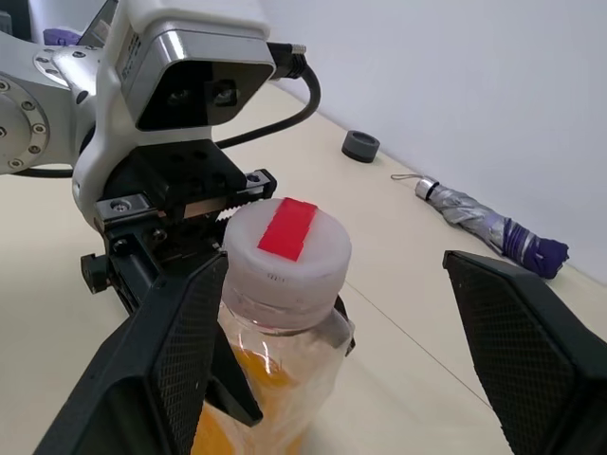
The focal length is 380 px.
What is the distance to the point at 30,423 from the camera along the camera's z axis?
204mm

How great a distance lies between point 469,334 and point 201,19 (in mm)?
116

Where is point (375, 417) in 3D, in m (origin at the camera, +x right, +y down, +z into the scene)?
(0.056, 0.135, 0.265)

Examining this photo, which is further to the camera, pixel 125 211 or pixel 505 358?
pixel 125 211

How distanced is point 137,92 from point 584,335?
0.13m

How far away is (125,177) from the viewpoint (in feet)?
0.50

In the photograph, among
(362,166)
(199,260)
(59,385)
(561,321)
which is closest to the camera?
(561,321)

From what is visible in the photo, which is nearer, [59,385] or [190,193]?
[190,193]

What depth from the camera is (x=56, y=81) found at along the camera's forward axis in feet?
0.60

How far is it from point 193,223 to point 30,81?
0.10 meters

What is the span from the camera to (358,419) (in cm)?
26.0

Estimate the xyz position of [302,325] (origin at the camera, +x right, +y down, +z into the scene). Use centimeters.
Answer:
(0.2, 3.2, 12.3)

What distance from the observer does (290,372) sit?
127 millimetres

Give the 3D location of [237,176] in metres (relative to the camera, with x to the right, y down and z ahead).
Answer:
(-0.025, -0.021, 0.157)

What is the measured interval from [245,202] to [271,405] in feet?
0.27

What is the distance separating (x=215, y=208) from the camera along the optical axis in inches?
6.07

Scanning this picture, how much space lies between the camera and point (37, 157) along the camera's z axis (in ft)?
0.63

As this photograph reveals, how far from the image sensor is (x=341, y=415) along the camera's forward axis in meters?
0.26

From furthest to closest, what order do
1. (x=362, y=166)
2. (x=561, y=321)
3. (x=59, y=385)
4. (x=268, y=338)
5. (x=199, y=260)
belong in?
(x=362, y=166)
(x=59, y=385)
(x=268, y=338)
(x=199, y=260)
(x=561, y=321)

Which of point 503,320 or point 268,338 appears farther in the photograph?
point 268,338

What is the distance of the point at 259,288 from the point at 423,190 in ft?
1.77

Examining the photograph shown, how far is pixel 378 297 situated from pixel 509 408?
1.010 ft

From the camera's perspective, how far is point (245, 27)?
0.404ft
